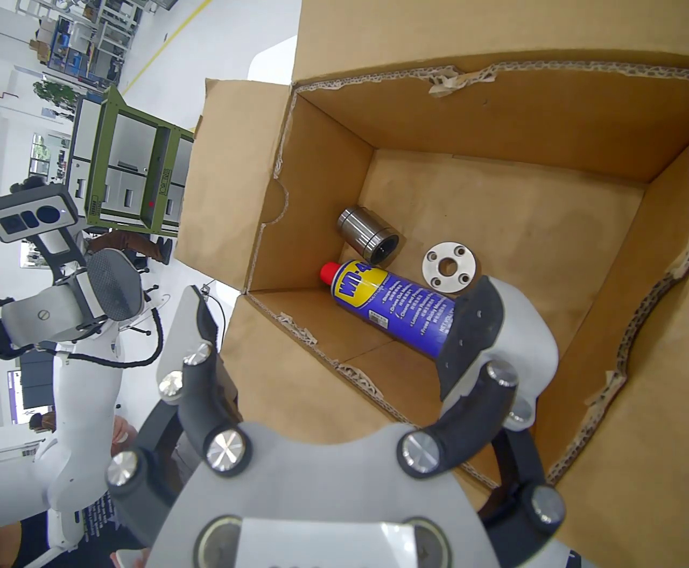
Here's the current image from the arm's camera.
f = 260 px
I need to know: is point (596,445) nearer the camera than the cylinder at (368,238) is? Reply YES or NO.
YES

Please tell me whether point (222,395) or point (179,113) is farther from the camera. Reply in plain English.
Point (179,113) is the more distant one.

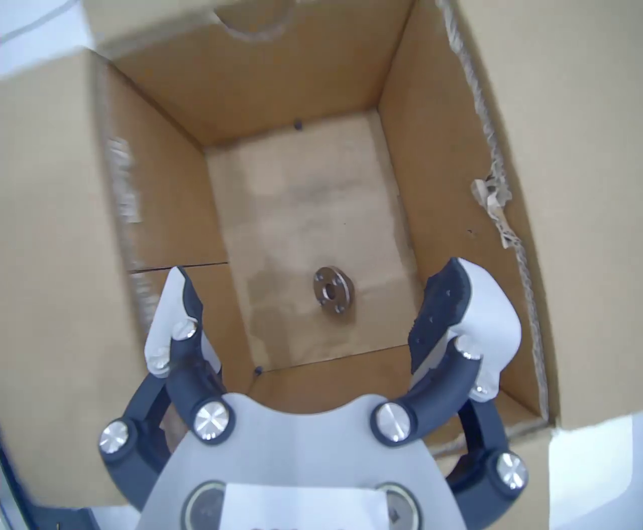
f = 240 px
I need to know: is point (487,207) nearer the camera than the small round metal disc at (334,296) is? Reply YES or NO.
YES

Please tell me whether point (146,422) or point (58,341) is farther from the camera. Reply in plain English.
Point (58,341) is the more distant one.

